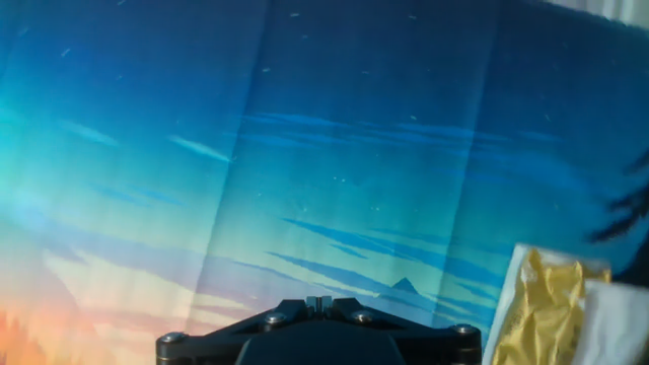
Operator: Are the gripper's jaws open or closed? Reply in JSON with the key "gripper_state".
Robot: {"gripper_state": "closed"}
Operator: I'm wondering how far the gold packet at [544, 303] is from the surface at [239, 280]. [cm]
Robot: 27.2 cm
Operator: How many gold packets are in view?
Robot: Just one
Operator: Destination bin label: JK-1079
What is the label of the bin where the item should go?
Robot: The item should go in the bin labelled JK-1079.
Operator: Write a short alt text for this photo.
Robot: A black gripper in front of a printed sky scene in blue, teal and orange, with a shiny gold and white item at the lower right.
